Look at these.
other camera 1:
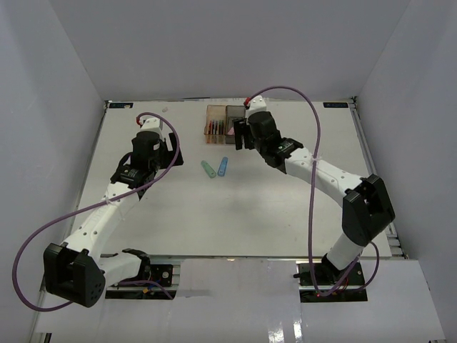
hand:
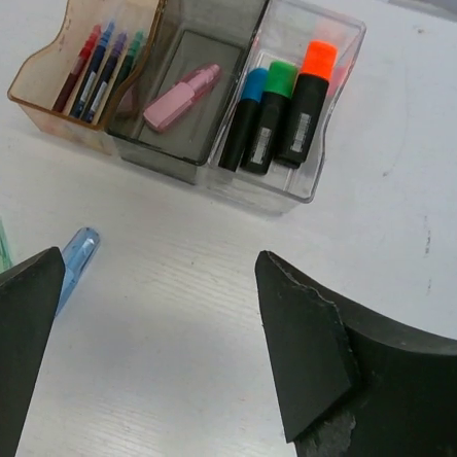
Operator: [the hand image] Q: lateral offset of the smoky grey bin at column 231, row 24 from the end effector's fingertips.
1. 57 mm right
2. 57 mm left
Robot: 1. 57 mm right
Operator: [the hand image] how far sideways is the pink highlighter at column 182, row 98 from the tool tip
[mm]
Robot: 11 mm right.
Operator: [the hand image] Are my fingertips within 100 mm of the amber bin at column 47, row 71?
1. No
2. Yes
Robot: 1. No
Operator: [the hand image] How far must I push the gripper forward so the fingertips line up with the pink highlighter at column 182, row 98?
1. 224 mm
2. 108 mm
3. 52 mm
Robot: 1. 224 mm
